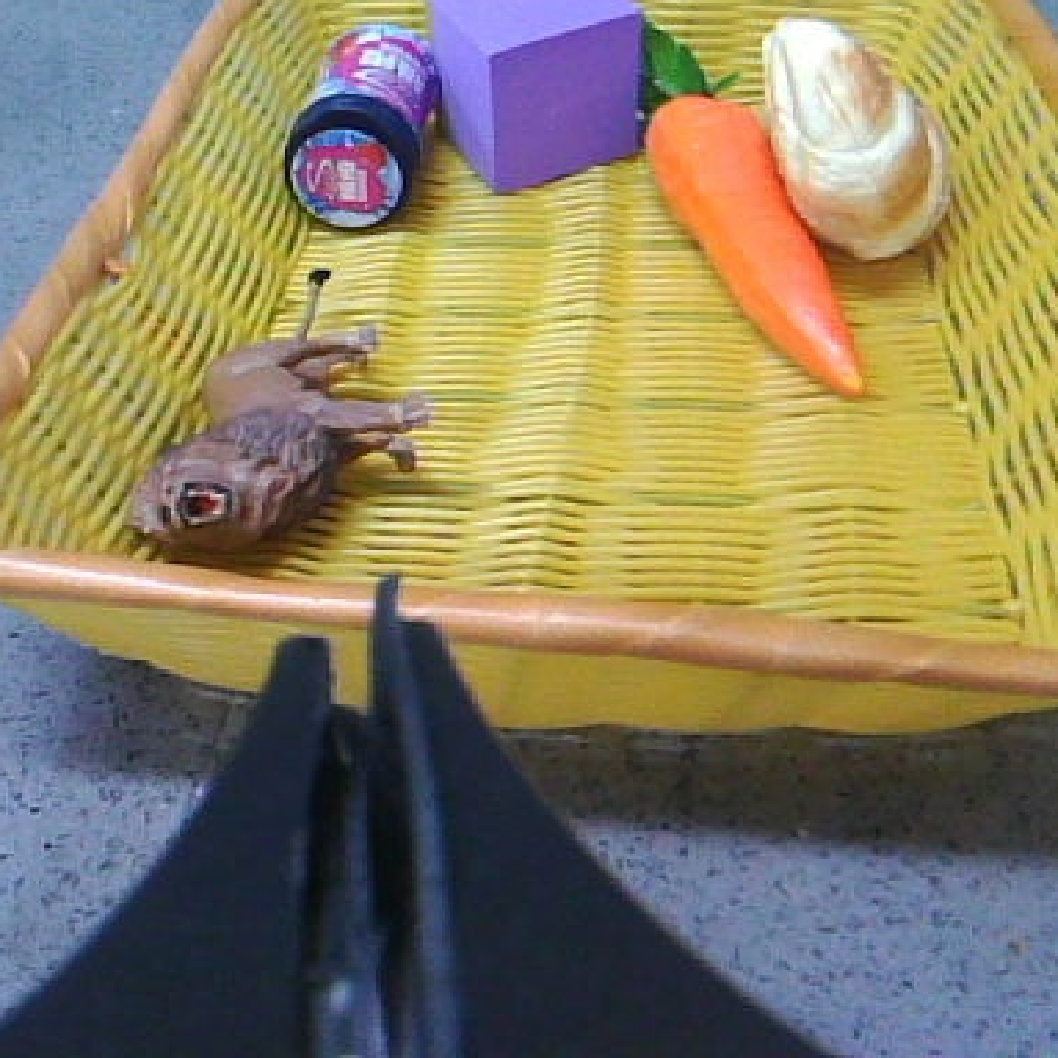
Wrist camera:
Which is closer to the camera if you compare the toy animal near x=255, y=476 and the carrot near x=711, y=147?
toy animal
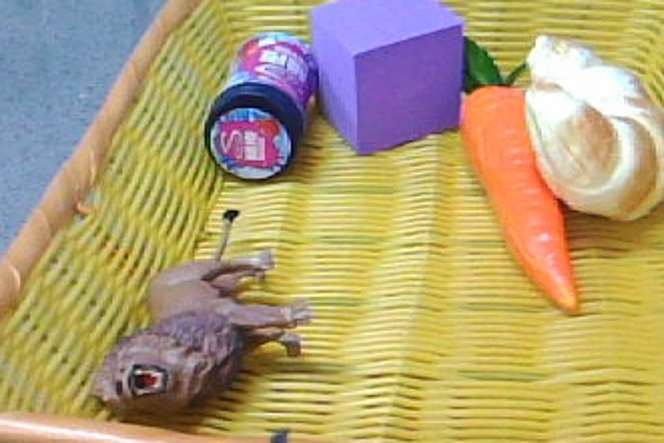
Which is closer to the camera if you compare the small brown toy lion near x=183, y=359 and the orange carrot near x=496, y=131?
small brown toy lion
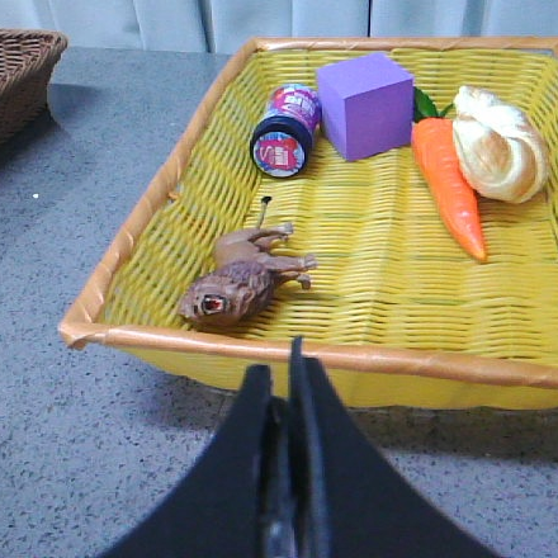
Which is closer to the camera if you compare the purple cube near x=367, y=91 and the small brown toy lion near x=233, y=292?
small brown toy lion
